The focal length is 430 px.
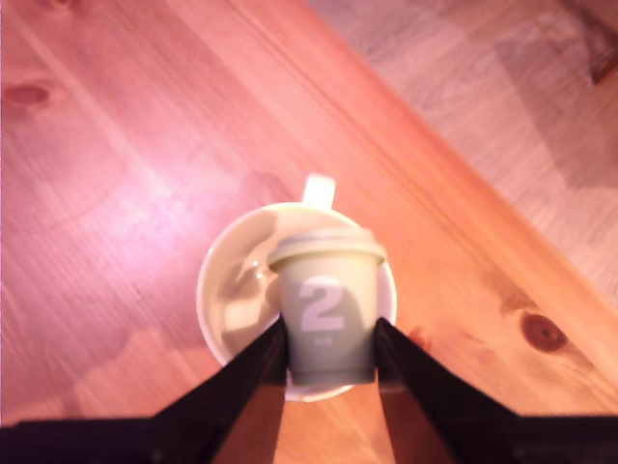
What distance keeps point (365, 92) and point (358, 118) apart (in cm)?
2.2

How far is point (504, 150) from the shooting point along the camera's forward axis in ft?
3.94

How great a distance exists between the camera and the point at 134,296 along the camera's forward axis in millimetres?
242

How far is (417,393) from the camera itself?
3.33 inches

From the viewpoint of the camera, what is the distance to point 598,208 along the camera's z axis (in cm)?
117.8

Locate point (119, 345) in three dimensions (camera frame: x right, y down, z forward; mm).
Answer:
(-103, 59, 233)

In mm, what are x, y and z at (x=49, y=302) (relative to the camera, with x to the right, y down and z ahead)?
(-141, 36, 235)

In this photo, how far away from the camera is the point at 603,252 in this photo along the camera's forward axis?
113.7cm

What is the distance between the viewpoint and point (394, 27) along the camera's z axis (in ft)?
4.22

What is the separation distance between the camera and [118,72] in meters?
0.29

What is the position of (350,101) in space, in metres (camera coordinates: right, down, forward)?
(0.026, -0.094, 0.304)

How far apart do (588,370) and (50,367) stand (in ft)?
1.00

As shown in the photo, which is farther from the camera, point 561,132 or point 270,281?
point 561,132

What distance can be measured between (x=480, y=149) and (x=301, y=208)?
1126mm

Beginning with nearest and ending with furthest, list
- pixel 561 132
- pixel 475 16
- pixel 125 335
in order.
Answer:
pixel 125 335
pixel 561 132
pixel 475 16

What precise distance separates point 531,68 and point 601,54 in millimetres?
265

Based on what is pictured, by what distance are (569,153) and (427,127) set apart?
1128mm

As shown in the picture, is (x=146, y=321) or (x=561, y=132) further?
(x=561, y=132)

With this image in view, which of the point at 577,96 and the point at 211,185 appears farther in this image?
the point at 577,96

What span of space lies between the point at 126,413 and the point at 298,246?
165 mm

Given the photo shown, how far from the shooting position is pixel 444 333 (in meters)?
0.26

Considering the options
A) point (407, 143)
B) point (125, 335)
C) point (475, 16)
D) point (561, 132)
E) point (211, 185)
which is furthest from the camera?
point (475, 16)

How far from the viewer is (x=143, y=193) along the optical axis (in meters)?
0.26
